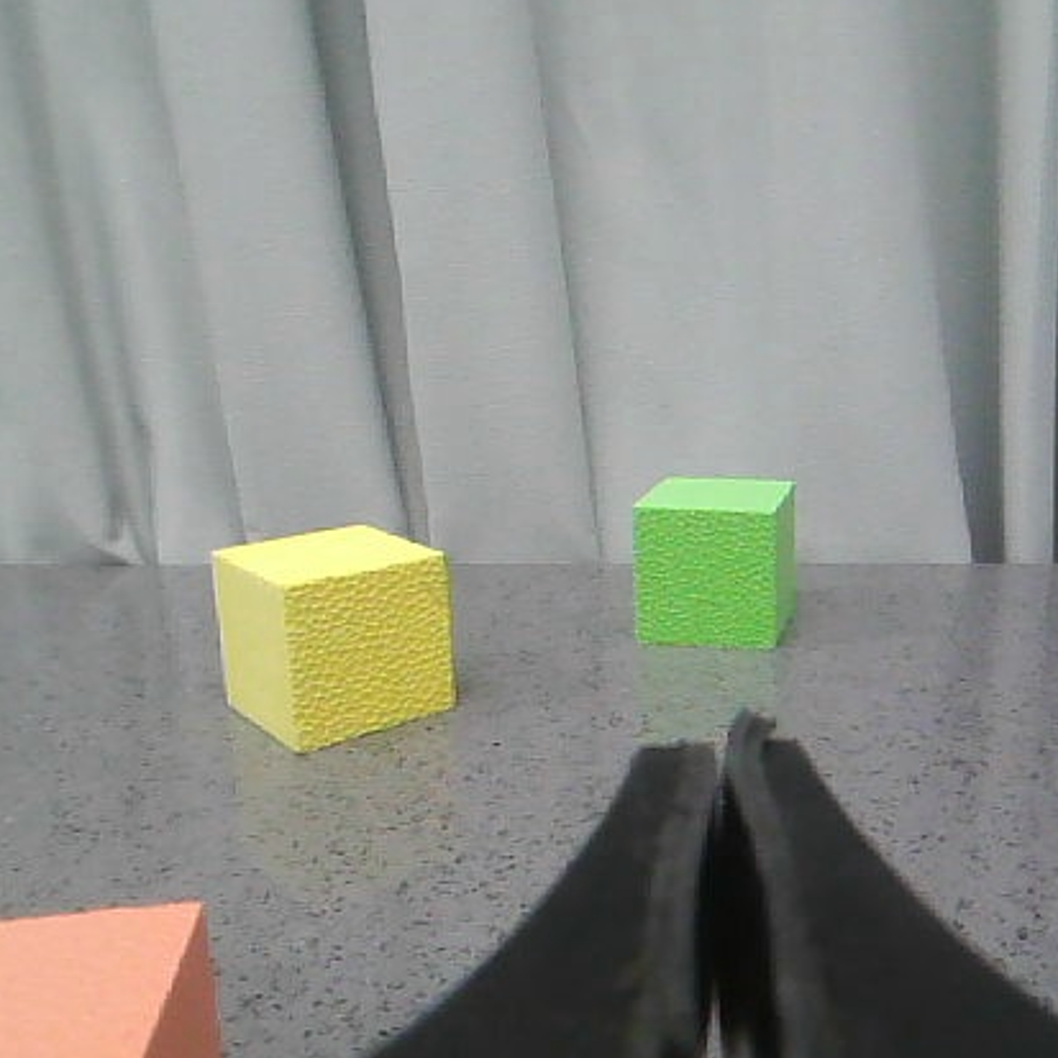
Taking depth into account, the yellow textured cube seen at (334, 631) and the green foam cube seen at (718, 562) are 0.161 meters apart.
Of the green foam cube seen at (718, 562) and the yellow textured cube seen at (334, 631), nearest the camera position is the yellow textured cube.
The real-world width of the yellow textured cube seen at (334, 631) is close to 0.085 meters.
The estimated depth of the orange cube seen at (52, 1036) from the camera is 0.181 meters.
